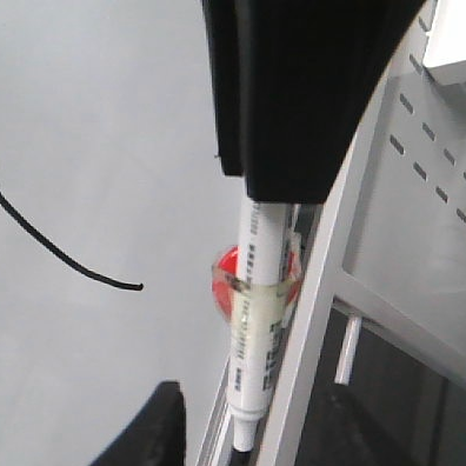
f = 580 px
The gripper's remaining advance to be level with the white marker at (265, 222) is 0.047 m.
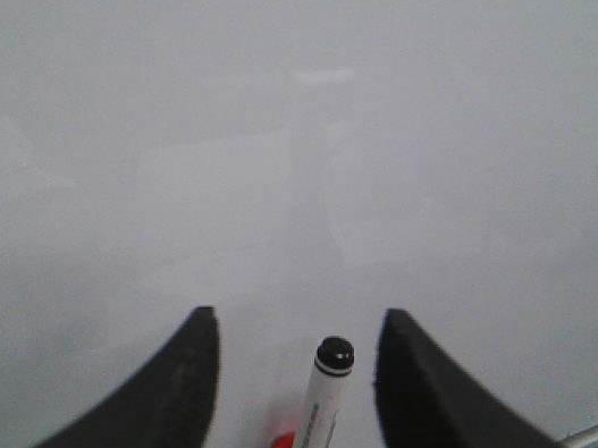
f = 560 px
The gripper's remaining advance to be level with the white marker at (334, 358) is 0.075 m.
